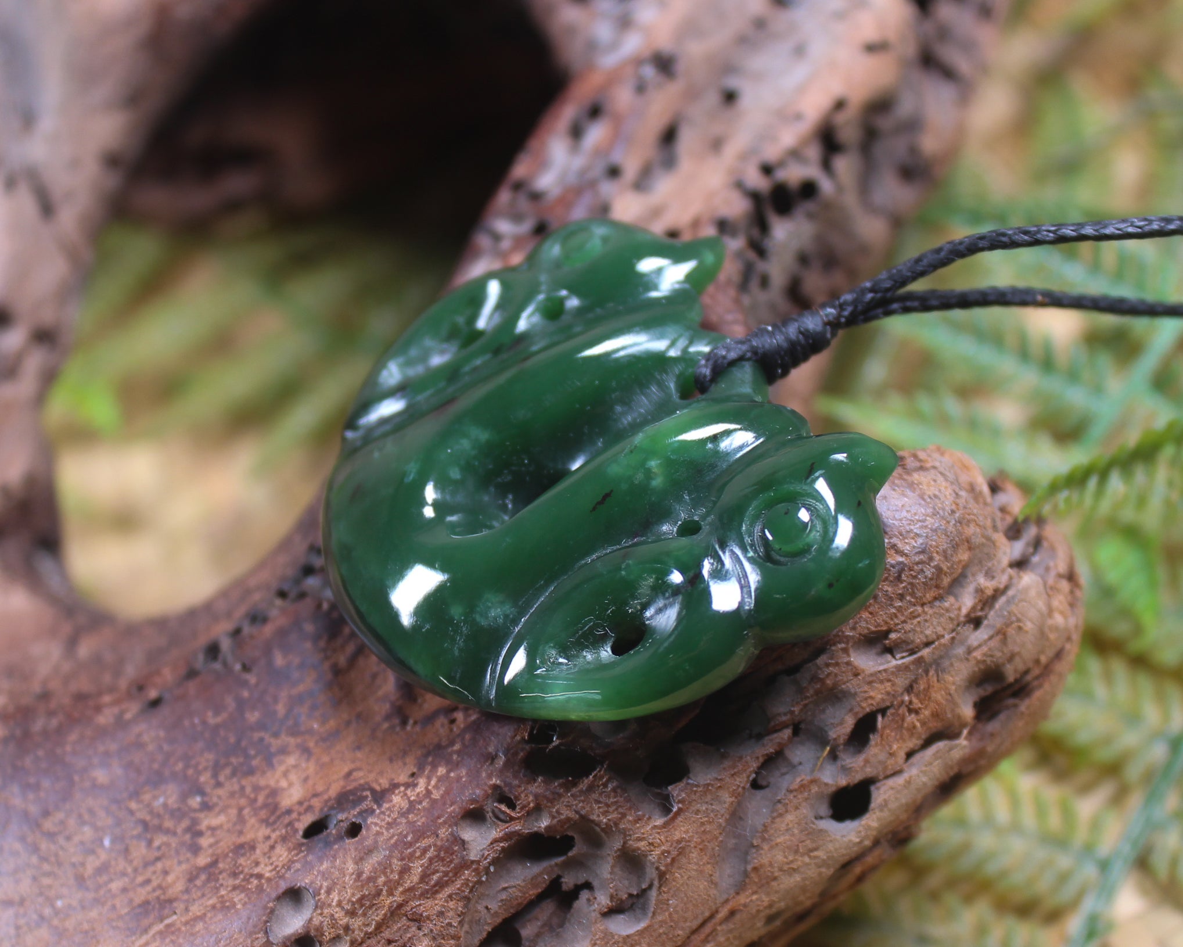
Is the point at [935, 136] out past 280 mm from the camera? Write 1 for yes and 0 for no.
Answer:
0
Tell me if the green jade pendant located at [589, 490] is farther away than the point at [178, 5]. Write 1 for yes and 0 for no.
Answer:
0
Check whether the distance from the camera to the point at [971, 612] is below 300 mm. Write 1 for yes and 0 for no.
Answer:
1
